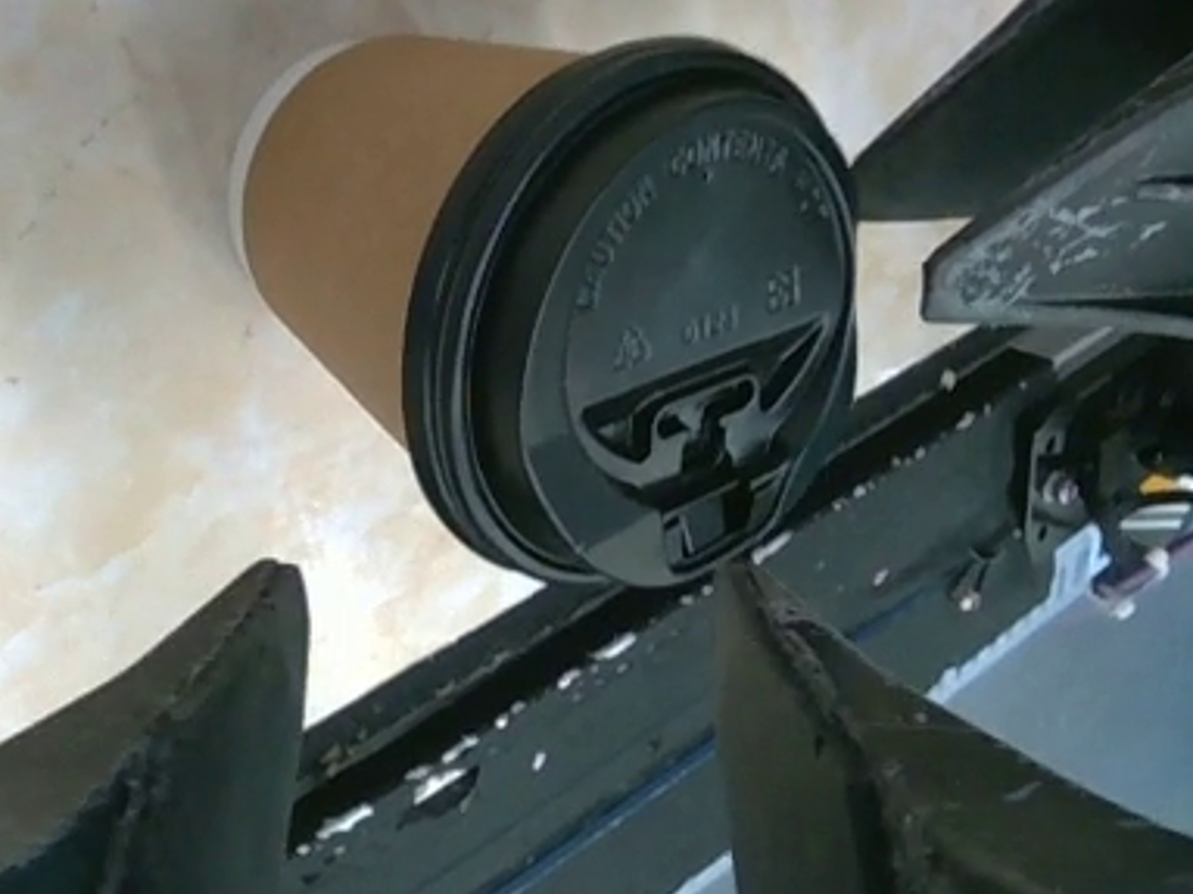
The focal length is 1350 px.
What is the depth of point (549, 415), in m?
0.192
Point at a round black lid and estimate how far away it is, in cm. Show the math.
Pixel: (624, 366)
Edges: (629, 45), (629, 584)
Size in the image = 584 - 45 = 539 px
Real size: about 8.2 cm
Distance = focal length * real size / size in the image = 1350 * 8.2 / 539 = 20.5 cm
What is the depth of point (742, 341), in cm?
21.2
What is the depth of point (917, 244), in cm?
41.0
